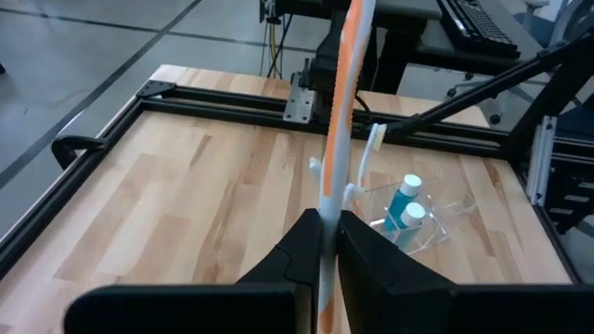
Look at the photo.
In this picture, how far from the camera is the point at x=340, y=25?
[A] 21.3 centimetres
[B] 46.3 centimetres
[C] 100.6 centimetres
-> B
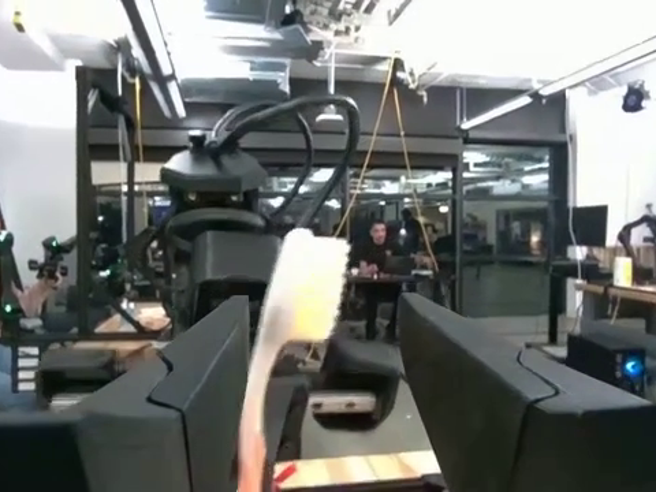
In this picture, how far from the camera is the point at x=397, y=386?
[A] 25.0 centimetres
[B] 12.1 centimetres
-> A
